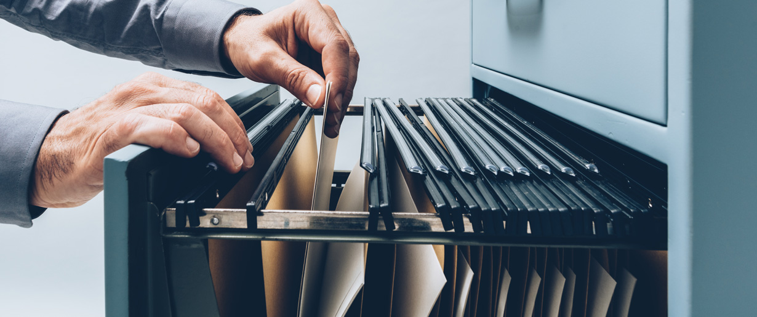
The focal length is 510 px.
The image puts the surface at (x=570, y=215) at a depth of 39.7 centimetres.
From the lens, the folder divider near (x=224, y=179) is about 47.8 centimetres away.
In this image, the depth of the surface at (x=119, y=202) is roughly 38.9 centimetres.
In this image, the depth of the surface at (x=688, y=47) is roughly 35.5 centimetres.
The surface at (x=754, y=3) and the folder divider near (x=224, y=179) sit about 44.1 centimetres from each other.
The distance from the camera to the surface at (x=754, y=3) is 35.2 centimetres.
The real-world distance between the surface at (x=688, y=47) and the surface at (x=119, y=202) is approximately 42.8 centimetres.
